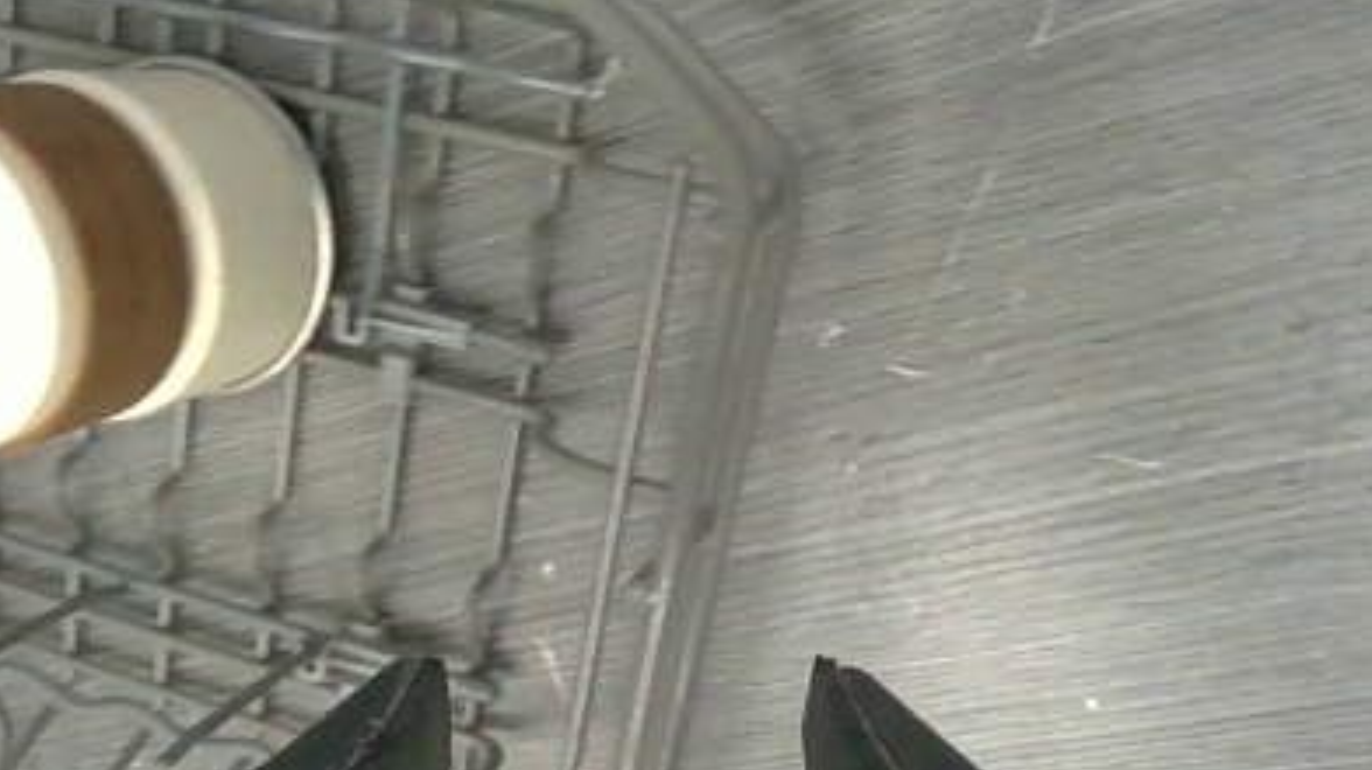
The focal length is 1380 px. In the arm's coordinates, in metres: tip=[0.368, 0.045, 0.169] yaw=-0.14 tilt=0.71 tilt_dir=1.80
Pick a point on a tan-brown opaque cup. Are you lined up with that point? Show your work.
Tan-brown opaque cup: pixel (26, 260)
Where the gripper would land if lowered vertically: (852, 463)
Gap right in the picture ≈ -0.128 m
Gap up in the picture ≈ 0.045 m
Picture right, in the arm's axes = (cos(yaw), sin(yaw)) = (cos(-0.14), sin(-0.14)) = (0.990, -0.140)
Picture up, in the arm's axes = (-sin(yaw), cos(yaw)) = (0.140, 0.990)
Move = gap right × picture right + gap up × picture up = -0.128 × (0.990, -0.140) + 0.045 × (0.140, 0.990) = (-0.120, 0.062) m
Target = tip + move = (0.368, 0.045) + (-0.120, 0.062) = (0.248, 0.107) m
Length of the move = √((-0.120)² + 0.062²) = 0.135 m
Lined up (within 0.02 m)? 0.135 ≥ 0.02, so no
